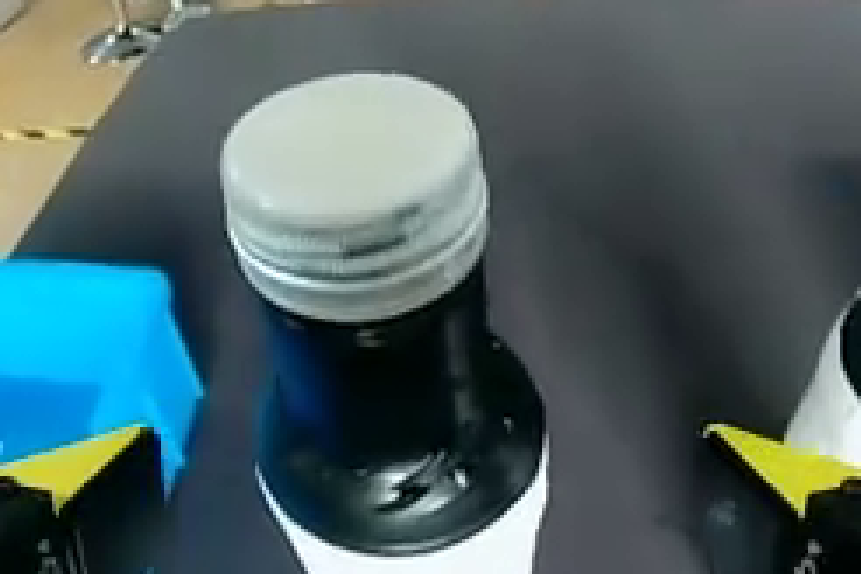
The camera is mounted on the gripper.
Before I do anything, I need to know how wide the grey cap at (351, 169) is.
3.6 centimetres.

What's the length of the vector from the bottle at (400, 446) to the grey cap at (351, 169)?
5.1 centimetres.

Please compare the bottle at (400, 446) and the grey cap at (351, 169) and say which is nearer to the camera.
The grey cap.

